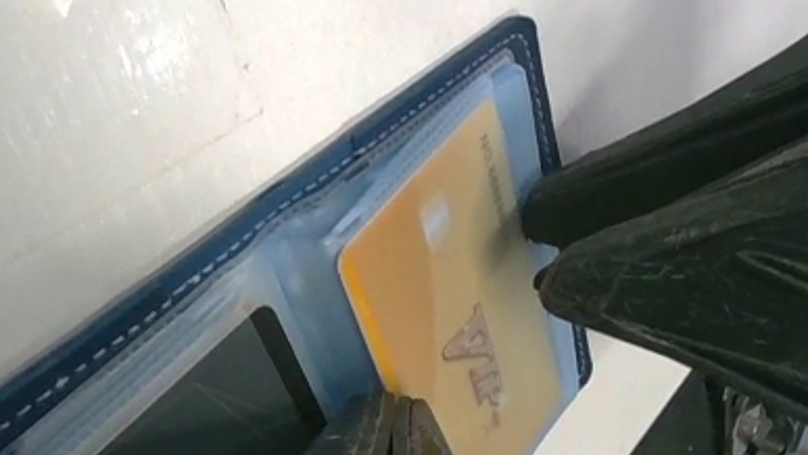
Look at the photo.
which way must the dark blue wallet seen at 55,412 travel sideways to end up centred in the photo?
Answer: Right
Which way along the image's horizontal axis does the dark card seen at 191,435 need to go to meet the dark blue wallet seen at 55,412? Reply with left or right.
Answer: Left
